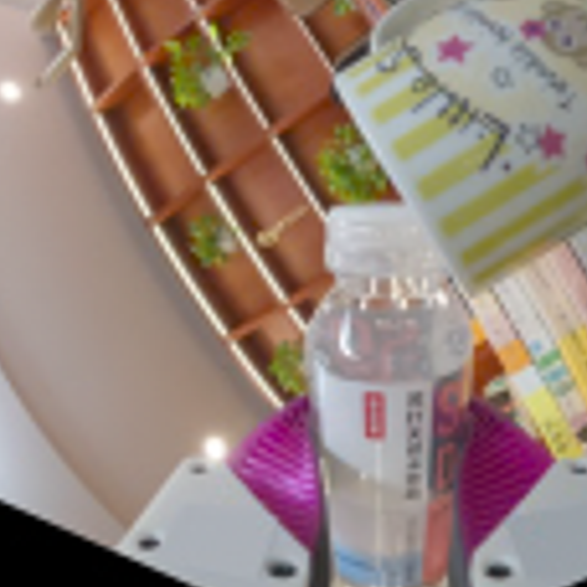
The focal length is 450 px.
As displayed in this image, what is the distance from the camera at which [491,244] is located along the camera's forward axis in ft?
0.310

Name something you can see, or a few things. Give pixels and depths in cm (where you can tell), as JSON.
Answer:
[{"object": "clear water bottle", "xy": [388, 414]}, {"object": "paper cup", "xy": [522, 95], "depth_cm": 8.0}]

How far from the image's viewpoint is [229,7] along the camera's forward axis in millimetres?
2068

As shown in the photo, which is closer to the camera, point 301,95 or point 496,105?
point 496,105

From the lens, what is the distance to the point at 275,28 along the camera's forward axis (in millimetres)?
2100

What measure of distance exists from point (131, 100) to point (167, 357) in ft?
5.018

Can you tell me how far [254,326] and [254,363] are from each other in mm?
262

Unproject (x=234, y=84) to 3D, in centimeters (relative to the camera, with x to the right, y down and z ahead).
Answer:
(-35.7, -109.7, 223.4)

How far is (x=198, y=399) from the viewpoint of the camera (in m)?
2.400

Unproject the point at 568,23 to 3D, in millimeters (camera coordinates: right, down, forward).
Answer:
(60, -60, 73)

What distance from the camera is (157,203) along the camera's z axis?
8.434 ft

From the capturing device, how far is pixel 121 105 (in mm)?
2498

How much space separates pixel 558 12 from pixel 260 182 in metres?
2.406

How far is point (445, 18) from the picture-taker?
9.3 centimetres

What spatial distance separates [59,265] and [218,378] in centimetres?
110.3

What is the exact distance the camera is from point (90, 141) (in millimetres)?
2456

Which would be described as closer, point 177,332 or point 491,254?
point 491,254

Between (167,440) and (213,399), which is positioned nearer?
(167,440)
